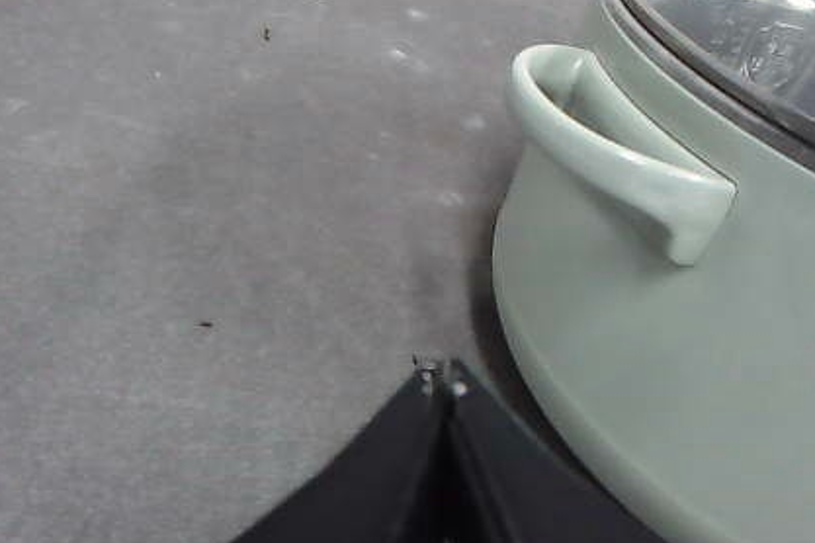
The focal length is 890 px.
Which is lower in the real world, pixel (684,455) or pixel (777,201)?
Pixel (684,455)
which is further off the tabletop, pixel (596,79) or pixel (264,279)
Pixel (596,79)
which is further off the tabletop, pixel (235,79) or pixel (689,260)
Pixel (689,260)
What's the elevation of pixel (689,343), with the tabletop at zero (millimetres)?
Roughly 72 mm
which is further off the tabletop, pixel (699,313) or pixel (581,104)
Pixel (581,104)
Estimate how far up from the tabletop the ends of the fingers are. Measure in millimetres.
Roughly 117 mm
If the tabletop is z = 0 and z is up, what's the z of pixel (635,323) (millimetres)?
Roughly 65 mm
